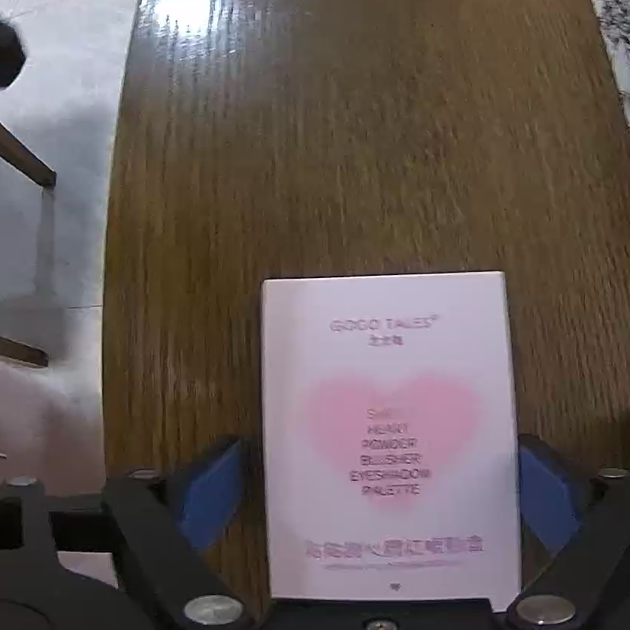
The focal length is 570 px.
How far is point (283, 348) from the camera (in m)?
0.127
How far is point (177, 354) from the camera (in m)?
0.157
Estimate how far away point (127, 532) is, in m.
0.069
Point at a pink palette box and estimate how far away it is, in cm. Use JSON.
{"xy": [390, 439], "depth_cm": 12.1}
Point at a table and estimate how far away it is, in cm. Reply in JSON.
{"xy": [354, 111], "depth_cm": 17.0}
